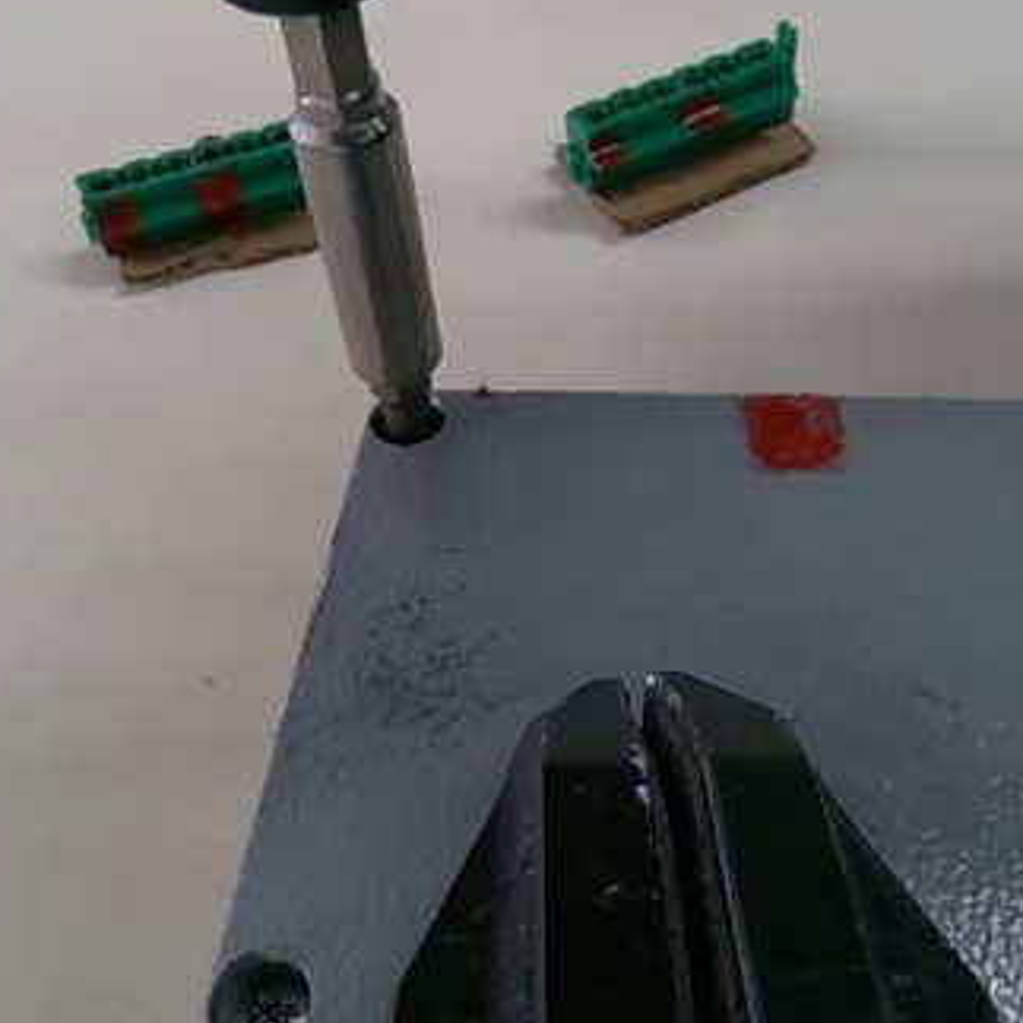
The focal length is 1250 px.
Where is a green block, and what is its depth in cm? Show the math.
Location: (660, 121)
Opposite edges: (568, 158), (792, 68)
Apparent size = √((792 - 568)² + (158 - 68)²) = 241 px
Real size ≈ 4.6 cm
Depth = focal length × real size / apparent size = 1250 × 4.6 / 241 = 23.9 cm
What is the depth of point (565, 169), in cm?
24.8
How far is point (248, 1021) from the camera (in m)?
0.095
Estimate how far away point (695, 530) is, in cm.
11.7
